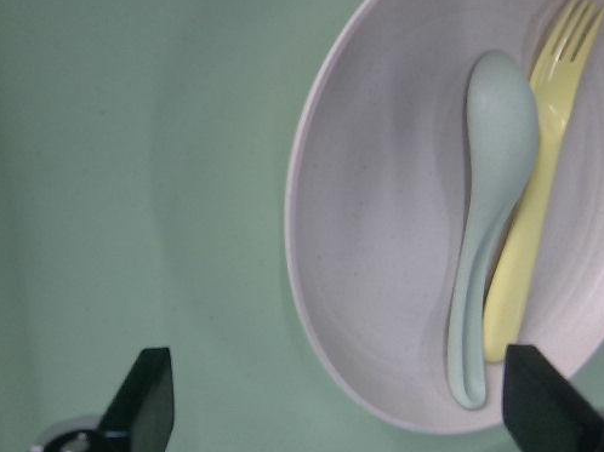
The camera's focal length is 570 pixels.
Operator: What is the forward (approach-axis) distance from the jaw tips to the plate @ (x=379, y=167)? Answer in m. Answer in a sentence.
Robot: In the pointing direction, the distance still to close between the jaws and the plate @ (x=379, y=167) is 0.067 m.
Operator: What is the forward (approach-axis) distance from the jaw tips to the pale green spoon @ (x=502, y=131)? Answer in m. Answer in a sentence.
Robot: In the pointing direction, the distance still to close between the jaws and the pale green spoon @ (x=502, y=131) is 0.074 m.
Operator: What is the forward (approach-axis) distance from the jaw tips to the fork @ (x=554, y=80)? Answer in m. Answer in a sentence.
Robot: In the pointing direction, the distance still to close between the jaws and the fork @ (x=554, y=80) is 0.103 m.
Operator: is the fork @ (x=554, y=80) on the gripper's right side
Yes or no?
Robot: yes
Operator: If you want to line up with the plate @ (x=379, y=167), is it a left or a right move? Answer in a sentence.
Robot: Aligning the TCP with the plate @ (x=379, y=167) requires a shift to the right.
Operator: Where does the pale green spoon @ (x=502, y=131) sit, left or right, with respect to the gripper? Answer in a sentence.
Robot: To bring the tool in line with the pale green spoon @ (x=502, y=131), nudge it right.
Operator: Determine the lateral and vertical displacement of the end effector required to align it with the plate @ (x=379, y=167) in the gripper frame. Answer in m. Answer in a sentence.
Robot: Aligning the claw with the plate @ (x=379, y=167) in the gripper frame takes 0.018 m right and 0.048 m up.
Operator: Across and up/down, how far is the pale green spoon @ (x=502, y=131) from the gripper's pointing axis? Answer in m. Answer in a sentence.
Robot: The alignment correction needed for the pale green spoon @ (x=502, y=131) in the gripper's frame is 0.066 m right and 0.062 m up.
